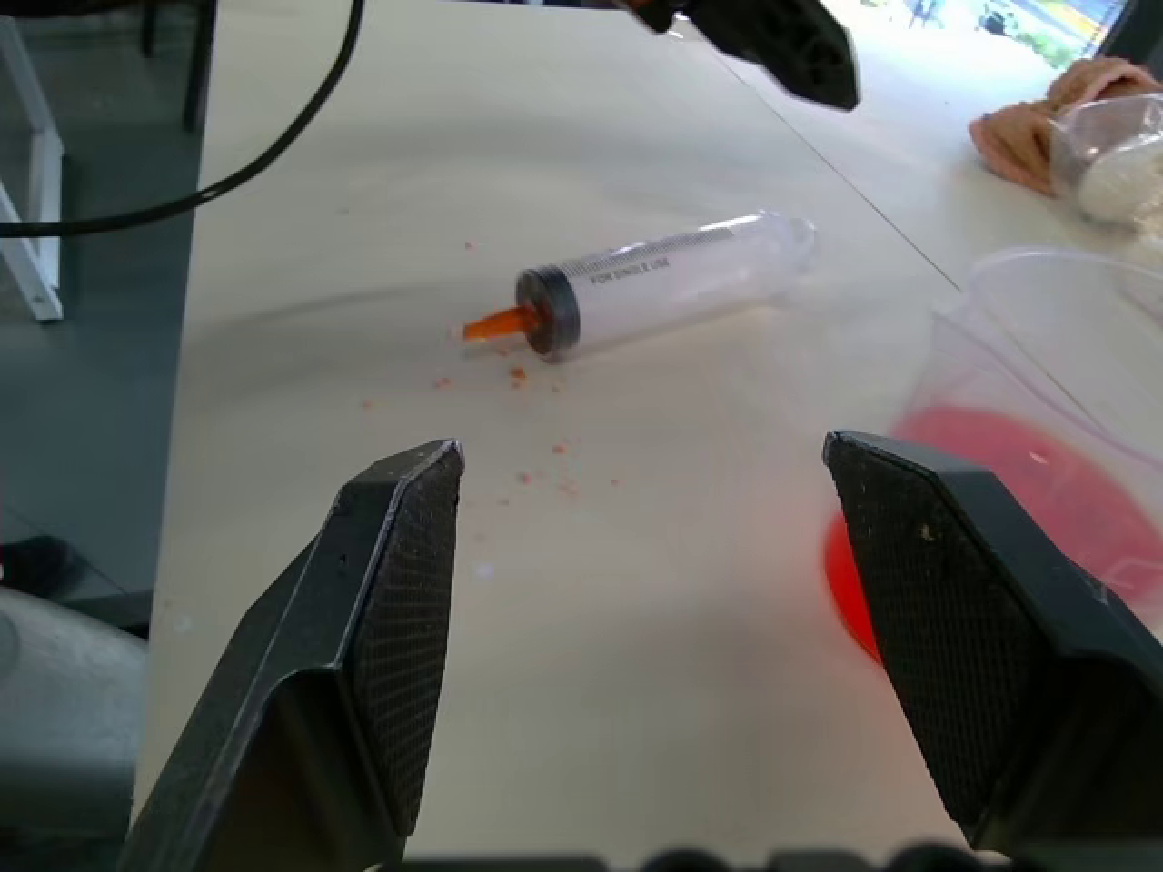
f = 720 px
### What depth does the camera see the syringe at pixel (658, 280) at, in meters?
0.312 meters

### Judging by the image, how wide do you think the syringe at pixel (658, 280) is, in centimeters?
3.9 centimeters

